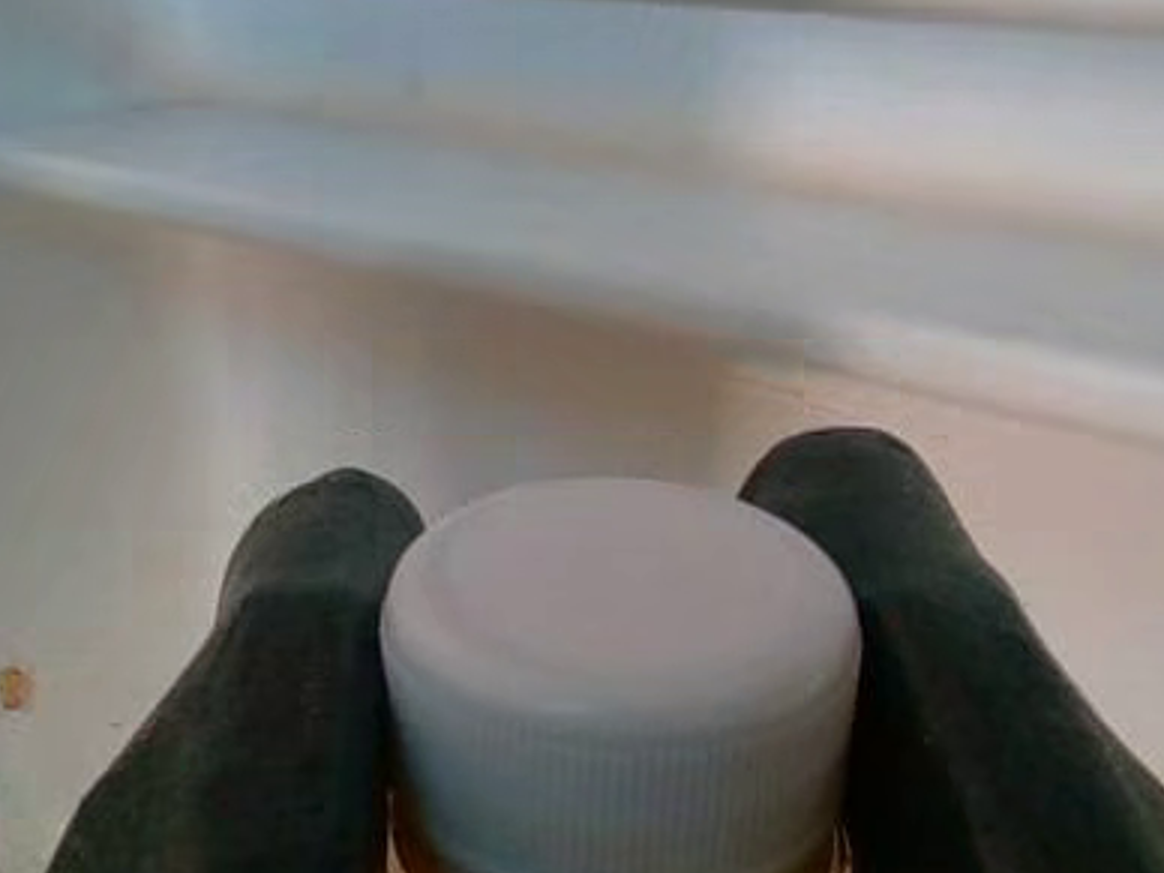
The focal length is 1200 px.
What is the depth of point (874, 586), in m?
0.07
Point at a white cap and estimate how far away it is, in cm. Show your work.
Location: (619, 655)
Opposite edges: (400, 729), (847, 729)
Span in pixels = 847 − 400 = 447 px
True span ≈ 2.5 cm
Distance = focal length × true span ÷ span in pixels = 1200 × 2.5 ÷ 447 = 6.7 cm
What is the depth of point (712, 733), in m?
0.06
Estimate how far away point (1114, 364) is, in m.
0.10
